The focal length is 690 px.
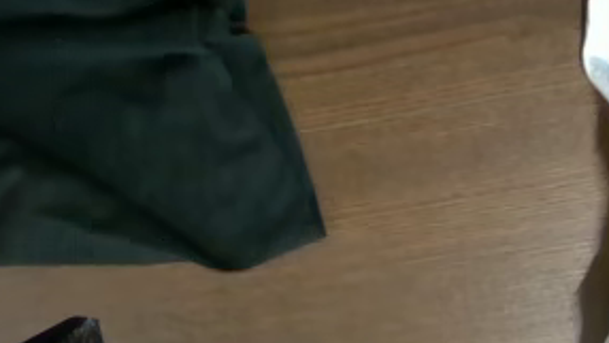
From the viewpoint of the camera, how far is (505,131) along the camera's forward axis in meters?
0.330

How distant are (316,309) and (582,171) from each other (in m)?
0.151

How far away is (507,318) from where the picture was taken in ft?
1.137

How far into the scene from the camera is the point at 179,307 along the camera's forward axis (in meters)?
0.371

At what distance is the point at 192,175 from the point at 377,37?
0.374ft

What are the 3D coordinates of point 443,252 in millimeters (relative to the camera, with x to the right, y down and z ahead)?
(71, 41, 346)

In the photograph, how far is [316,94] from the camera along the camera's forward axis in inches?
13.45

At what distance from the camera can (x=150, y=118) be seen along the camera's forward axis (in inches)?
14.02

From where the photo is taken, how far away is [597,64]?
0.316m

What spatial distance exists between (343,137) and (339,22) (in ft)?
0.185

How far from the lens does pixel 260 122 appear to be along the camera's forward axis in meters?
0.348

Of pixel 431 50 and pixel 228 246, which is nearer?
pixel 431 50

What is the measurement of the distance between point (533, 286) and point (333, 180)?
4.50 inches

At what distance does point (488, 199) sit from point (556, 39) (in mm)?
86

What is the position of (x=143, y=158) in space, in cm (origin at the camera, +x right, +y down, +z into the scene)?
(-7.7, -0.7, 36.0)

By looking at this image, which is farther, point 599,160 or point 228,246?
point 228,246

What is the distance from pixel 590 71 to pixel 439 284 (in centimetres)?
13.0

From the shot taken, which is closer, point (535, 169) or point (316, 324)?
point (535, 169)

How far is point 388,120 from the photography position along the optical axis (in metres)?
0.338

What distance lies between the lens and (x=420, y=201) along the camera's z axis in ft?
1.125

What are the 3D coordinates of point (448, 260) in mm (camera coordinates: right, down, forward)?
(73, 45, 346)
